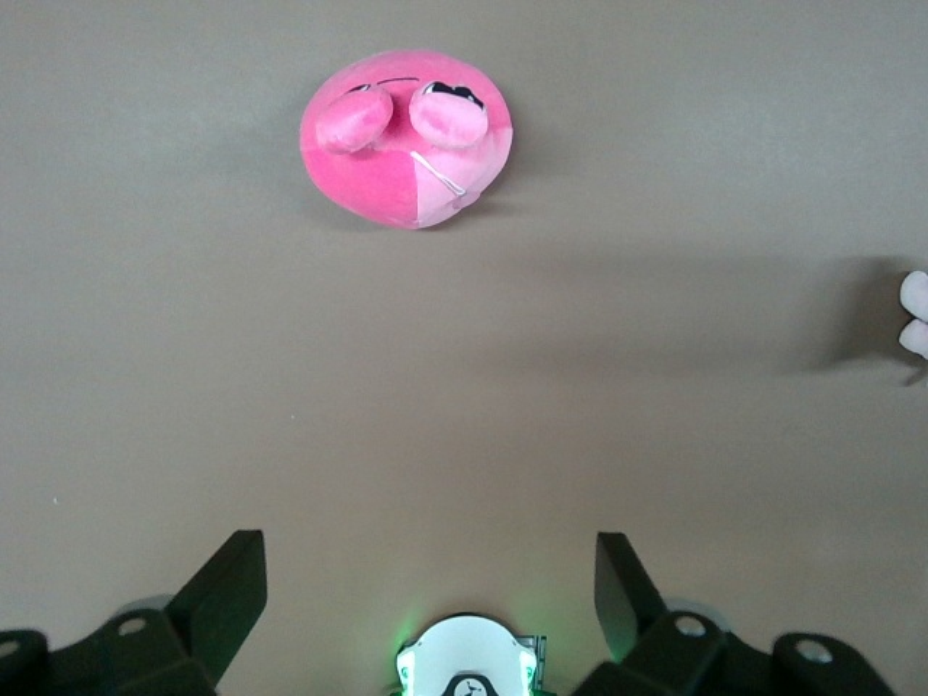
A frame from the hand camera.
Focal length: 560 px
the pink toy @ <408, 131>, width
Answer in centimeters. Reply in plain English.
About 17.4 centimetres, judging by the image.

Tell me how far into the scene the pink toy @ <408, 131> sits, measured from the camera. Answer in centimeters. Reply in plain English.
About 42.0 centimetres from the camera.

